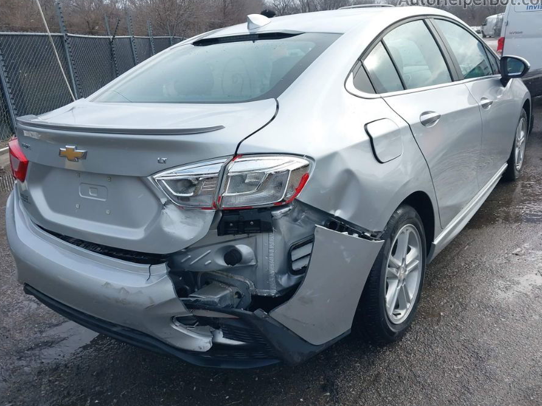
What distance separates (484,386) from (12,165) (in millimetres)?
2468

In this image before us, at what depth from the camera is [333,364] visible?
2524 millimetres

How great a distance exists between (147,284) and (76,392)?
0.94m

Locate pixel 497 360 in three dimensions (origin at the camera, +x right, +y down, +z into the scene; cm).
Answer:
(111, 77, 248)

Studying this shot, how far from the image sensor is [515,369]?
2.40m

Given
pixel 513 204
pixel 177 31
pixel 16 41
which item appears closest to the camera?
pixel 513 204

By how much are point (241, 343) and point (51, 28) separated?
16.8 m

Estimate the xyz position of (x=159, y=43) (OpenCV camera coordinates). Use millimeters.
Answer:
(-3639, -5191, 16309)

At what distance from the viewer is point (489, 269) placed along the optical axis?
3.41 meters

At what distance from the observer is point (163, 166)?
1.86 meters

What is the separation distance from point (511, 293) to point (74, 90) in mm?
9537

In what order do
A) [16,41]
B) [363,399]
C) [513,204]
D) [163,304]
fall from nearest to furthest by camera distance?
[163,304] → [363,399] → [513,204] → [16,41]

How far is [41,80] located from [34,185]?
26.2 feet

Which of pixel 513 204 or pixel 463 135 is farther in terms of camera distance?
pixel 513 204

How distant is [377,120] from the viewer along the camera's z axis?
7.54 feet

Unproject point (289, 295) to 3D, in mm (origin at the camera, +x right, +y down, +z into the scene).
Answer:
(71, 346, 1897)

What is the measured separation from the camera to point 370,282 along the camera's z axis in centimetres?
226

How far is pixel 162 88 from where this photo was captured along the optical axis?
272 cm

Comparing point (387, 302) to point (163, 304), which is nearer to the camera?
point (163, 304)

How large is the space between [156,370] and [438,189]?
1780 mm

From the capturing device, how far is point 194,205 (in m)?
1.82

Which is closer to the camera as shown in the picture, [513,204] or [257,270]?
[257,270]

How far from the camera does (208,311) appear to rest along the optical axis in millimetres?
1847
